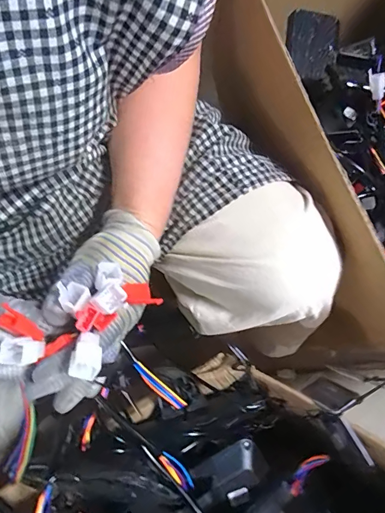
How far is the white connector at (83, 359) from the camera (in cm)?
25.6
